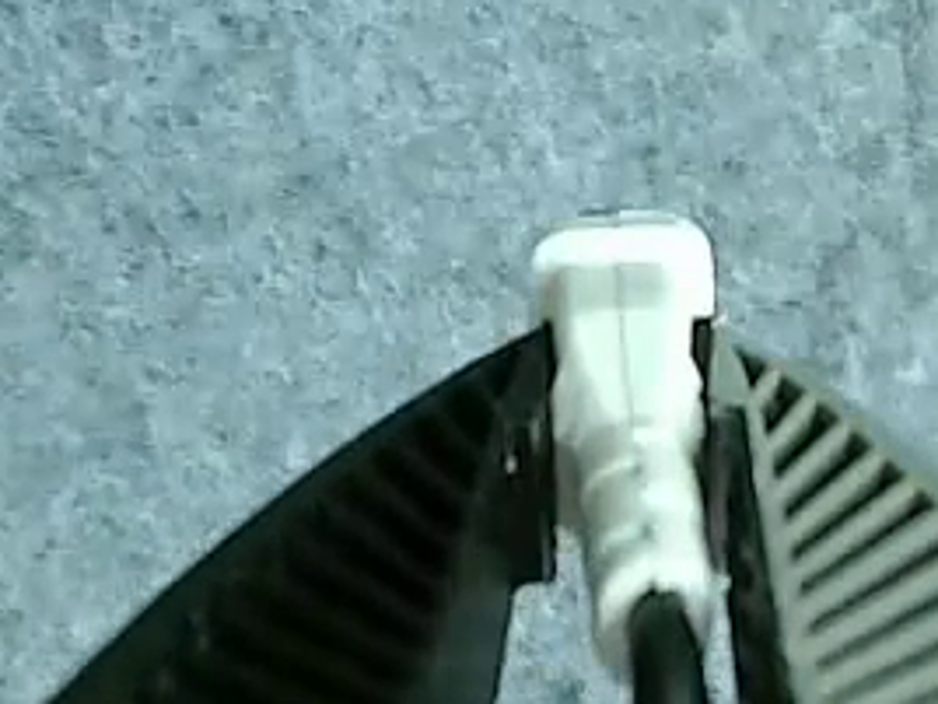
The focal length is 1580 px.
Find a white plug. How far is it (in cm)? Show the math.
Pixel: (624, 281)
Endpoints: (556, 443), (699, 442)
Size in pixels = sqrt((699 - 556)^2 + (443 - 442)^2) = 143 px
Physical size: about 1.2 cm
Distance from the camera = focal length * physical size / size in pixels = 1580 * 1.2 / 143 = 13.3 cm
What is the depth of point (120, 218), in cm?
19.5
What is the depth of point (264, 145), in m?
0.20
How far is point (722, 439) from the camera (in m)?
0.12
